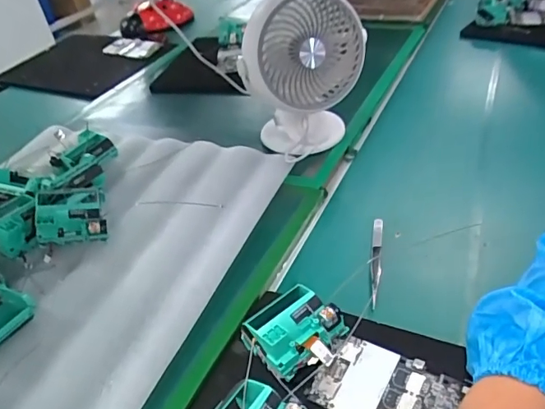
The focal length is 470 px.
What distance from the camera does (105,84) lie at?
0.95 metres

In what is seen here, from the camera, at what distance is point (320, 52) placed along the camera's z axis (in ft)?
1.84

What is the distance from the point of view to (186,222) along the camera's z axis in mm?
537

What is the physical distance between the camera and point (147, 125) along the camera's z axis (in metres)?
0.81

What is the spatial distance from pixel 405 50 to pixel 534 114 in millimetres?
294

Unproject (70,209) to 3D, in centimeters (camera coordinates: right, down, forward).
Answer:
(-21.1, 0.6, 50.0)

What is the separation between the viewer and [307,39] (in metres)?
0.55

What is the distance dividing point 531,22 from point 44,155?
94.4cm

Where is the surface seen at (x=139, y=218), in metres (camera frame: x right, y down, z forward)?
(-0.152, 0.017, 0.545)

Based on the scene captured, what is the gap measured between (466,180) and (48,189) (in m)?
0.81

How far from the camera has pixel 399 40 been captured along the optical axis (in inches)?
40.19

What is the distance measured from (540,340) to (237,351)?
0.23 m

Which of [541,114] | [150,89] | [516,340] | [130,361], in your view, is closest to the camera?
[516,340]

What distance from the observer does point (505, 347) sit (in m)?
0.30

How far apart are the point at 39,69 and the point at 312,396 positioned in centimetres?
98.3

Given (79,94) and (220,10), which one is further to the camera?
(220,10)

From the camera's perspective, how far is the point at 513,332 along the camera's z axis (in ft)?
1.01

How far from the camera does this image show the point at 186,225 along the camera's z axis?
1.756ft

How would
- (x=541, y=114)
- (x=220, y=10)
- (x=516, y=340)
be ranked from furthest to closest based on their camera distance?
(x=220, y=10) → (x=541, y=114) → (x=516, y=340)

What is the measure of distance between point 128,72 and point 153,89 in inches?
7.53

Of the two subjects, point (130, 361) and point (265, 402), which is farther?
point (130, 361)

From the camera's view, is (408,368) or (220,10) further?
(220,10)

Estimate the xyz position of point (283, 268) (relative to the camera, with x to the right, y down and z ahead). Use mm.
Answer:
(11, 67, 489)
